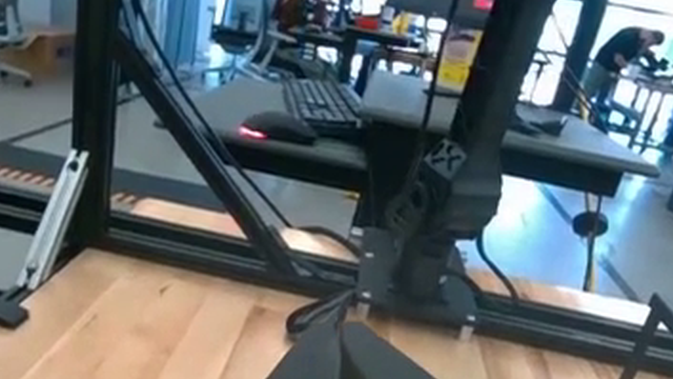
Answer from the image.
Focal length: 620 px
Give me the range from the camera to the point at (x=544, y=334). 644 mm.
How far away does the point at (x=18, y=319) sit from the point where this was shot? 492 mm.
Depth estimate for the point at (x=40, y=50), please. 4892 mm.
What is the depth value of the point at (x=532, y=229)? 3503 mm.
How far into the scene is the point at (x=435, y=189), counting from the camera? 600 mm.
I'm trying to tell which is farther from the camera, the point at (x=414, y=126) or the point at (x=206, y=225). The point at (x=414, y=126).
